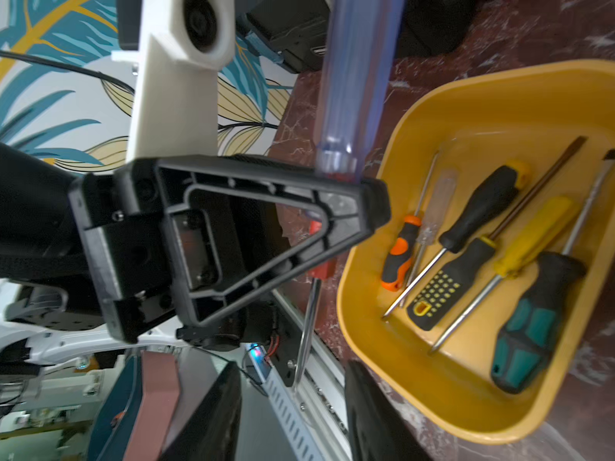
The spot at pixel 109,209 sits 9.2 centimetres from the camera.
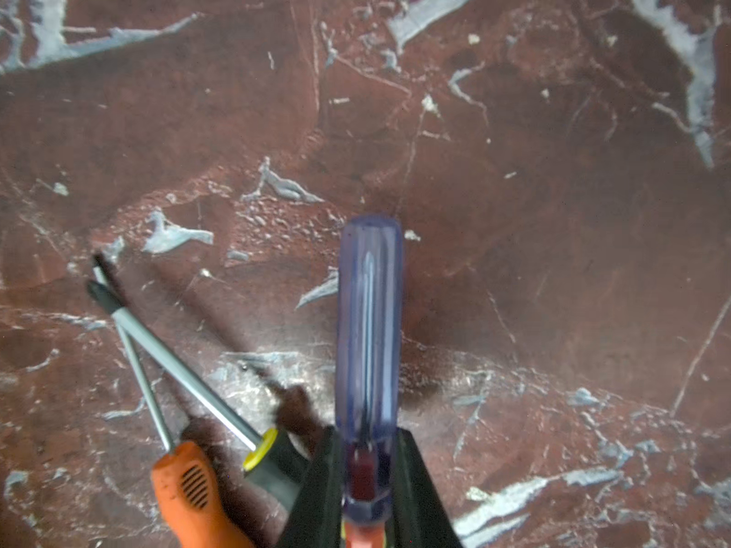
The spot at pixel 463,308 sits 11.1 centimetres from the camera.
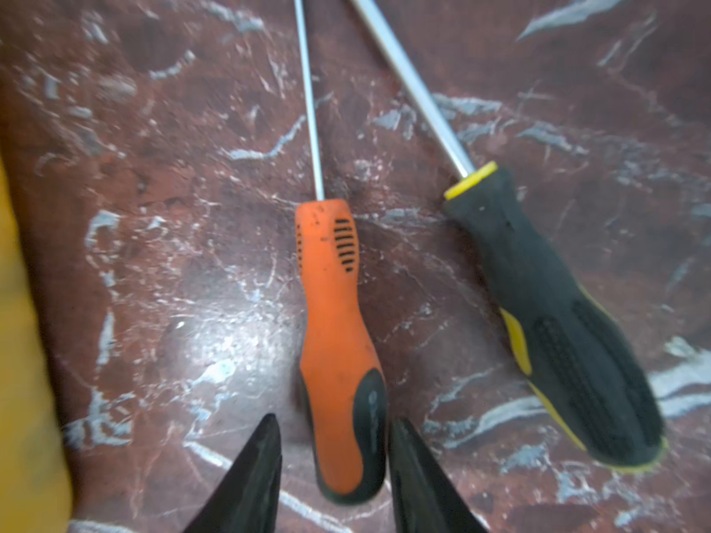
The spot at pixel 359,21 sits 8.6 centimetres from the camera.
